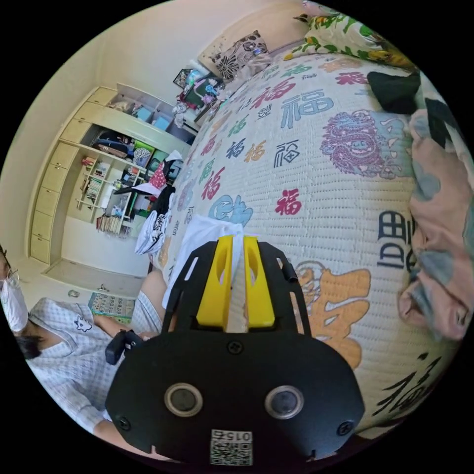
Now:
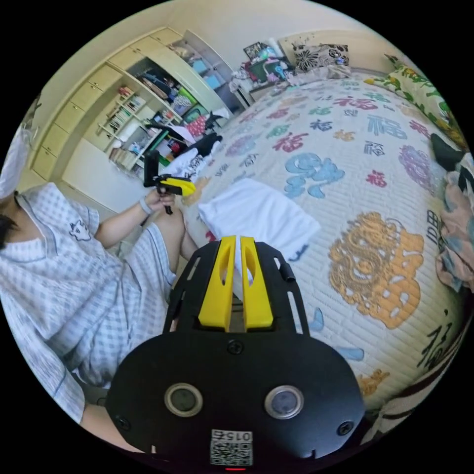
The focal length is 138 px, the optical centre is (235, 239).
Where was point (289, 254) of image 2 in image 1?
hidden
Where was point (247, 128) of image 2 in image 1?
[188, 172]
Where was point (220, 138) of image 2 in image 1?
[174, 189]
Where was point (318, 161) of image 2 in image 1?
[230, 204]
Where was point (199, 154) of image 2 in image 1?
[160, 214]
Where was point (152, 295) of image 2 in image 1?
hidden
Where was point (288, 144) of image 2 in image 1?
[210, 188]
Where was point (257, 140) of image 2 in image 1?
[194, 188]
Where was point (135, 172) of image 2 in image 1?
[124, 232]
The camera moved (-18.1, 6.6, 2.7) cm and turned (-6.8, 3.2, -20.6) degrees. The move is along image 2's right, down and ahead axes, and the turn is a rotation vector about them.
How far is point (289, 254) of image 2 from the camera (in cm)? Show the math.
Same point in image 1: hidden, so can't triangulate
Estimated depth ≈ 21.9 cm
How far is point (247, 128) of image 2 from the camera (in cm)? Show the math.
Same point in image 1: (188, 172)
Lens distortion: too large to triangulate
Estimated depth ≈ 54.9 cm
